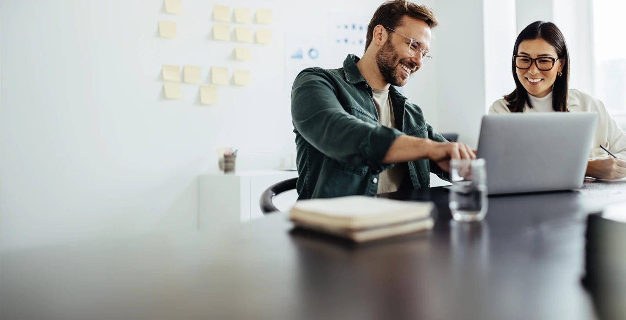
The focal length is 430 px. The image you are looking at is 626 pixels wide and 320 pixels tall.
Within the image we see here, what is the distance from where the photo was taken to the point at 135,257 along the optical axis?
0.49m

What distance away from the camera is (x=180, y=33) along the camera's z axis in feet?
8.75

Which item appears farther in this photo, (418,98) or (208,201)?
(418,98)

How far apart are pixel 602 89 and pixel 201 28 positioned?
2.72m

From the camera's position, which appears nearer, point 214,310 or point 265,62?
point 214,310

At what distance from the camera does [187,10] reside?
2689 mm

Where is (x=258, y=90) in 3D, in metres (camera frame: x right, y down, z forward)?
(-0.37, -0.47, 2.93)

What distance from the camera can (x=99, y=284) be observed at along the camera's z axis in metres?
0.40

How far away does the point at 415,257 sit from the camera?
1.61ft

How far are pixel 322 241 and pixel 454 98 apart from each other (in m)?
3.38

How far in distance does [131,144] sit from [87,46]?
1.91 ft

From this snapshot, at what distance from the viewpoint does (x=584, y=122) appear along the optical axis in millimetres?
1030

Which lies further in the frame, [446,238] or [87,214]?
[87,214]

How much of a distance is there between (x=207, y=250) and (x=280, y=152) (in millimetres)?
2485

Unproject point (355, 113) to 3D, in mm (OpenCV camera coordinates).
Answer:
(139, -153, 1426)

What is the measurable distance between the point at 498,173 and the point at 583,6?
2777mm

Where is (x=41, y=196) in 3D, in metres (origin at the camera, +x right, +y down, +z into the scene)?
(-1.45, 0.20, 2.30)

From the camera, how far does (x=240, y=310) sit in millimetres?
339

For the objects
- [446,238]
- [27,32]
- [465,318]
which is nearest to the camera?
[465,318]

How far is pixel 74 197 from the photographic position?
2381 millimetres

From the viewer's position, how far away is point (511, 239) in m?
0.59

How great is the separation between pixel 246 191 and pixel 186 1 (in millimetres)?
1254

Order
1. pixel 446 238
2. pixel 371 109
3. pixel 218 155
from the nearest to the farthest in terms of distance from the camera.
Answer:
pixel 446 238 < pixel 371 109 < pixel 218 155
